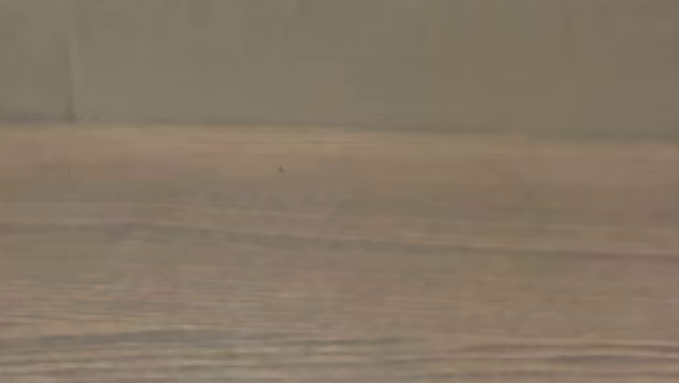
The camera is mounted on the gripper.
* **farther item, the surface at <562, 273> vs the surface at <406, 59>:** The surface at <406, 59>
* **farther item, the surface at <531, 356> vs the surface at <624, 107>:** The surface at <624, 107>
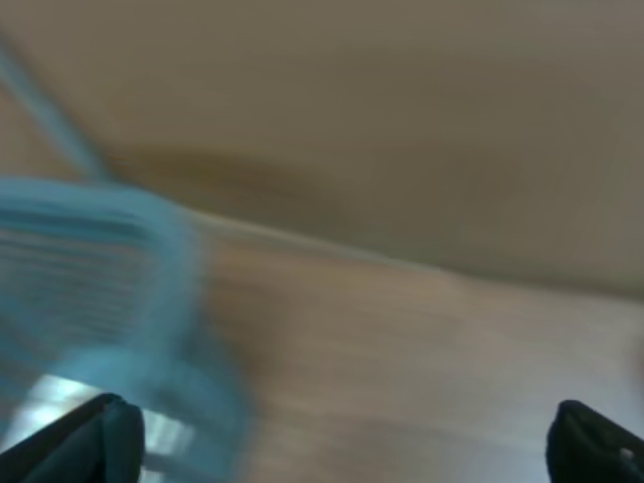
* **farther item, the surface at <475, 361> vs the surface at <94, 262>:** The surface at <475, 361>
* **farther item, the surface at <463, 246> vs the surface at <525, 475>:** The surface at <463, 246>
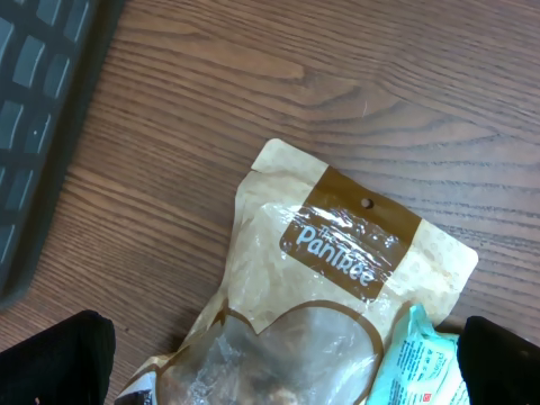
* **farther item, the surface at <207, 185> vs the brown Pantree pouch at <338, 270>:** The surface at <207, 185>
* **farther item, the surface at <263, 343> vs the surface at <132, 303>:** The surface at <132, 303>
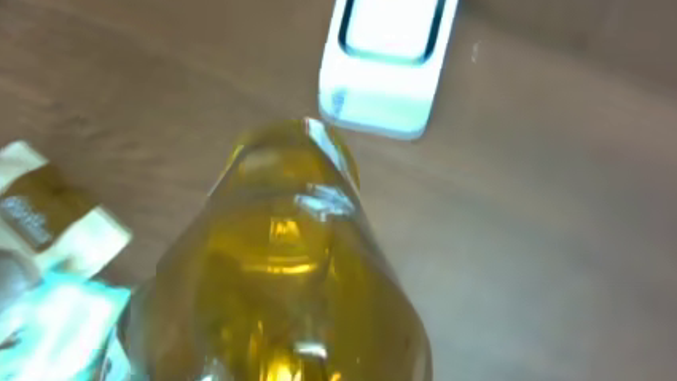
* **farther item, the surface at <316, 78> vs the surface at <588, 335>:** The surface at <316, 78>
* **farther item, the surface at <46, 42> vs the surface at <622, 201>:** The surface at <46, 42>
